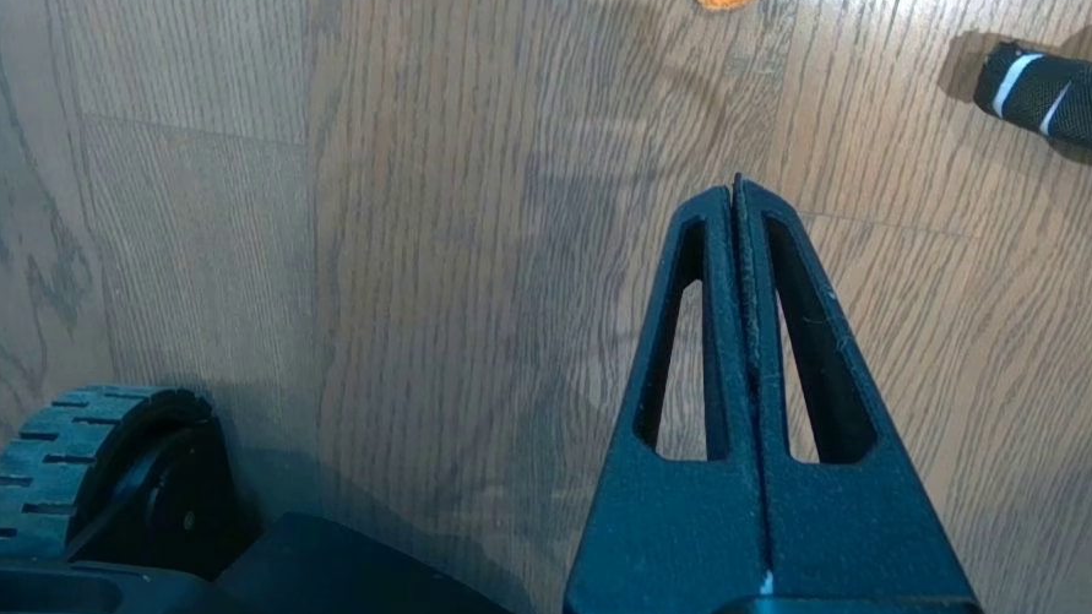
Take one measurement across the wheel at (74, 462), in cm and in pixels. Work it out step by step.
Physical span ≈ 5.9 cm
Edge pixels: (32, 416), (108, 499)
Apparent span = √((108 - 32)² + (499 - 416)²) = 113 px
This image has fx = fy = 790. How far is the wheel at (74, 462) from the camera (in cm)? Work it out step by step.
Distance = focal length × physical span / apparent span = 790 × 5.9 / 113 = 41.2 cm
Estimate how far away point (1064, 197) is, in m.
0.433
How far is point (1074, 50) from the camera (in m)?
0.405
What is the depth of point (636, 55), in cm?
41.2
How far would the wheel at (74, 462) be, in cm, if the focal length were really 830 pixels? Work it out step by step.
Distance = focal length × physical span / apparent span = 830 × 5.9 / 113 = 43.3 cm
